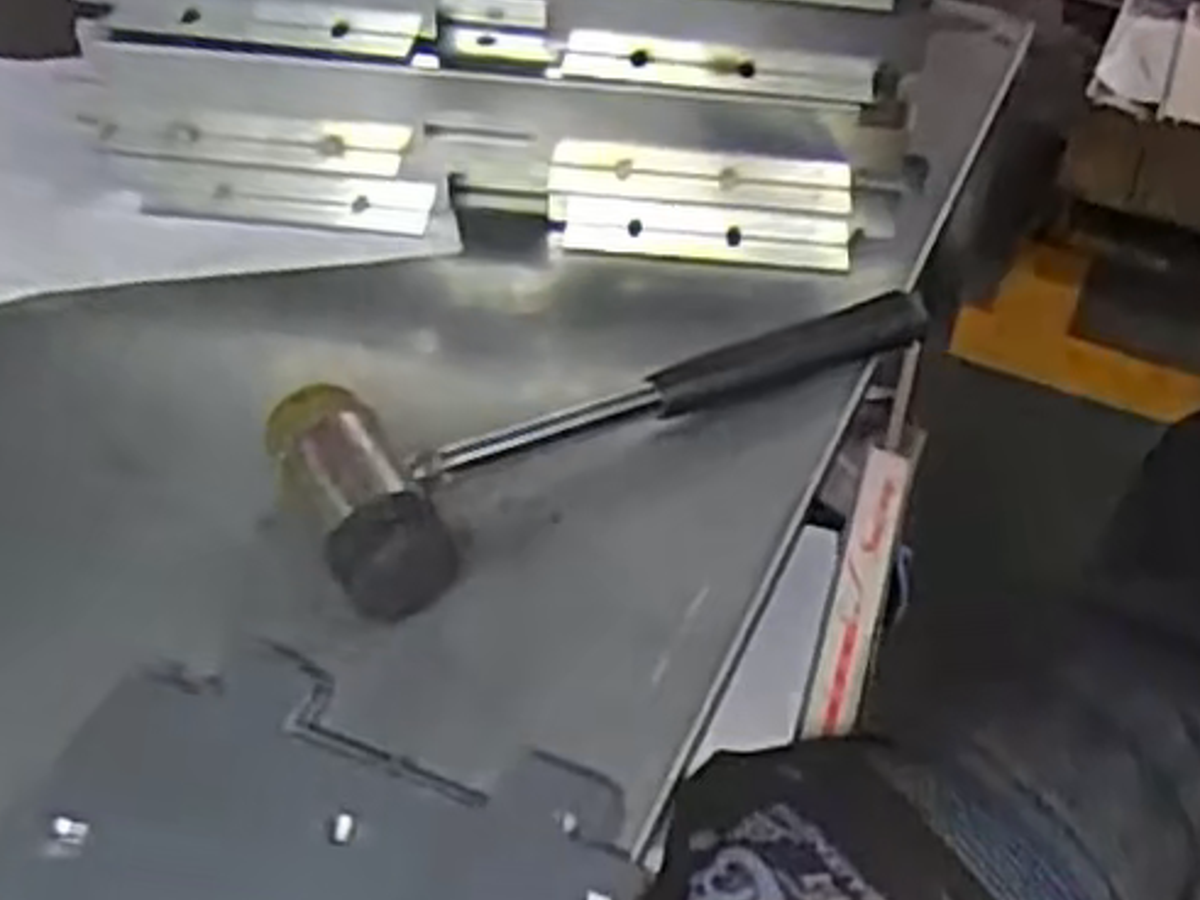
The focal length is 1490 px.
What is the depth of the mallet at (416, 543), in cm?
63.3
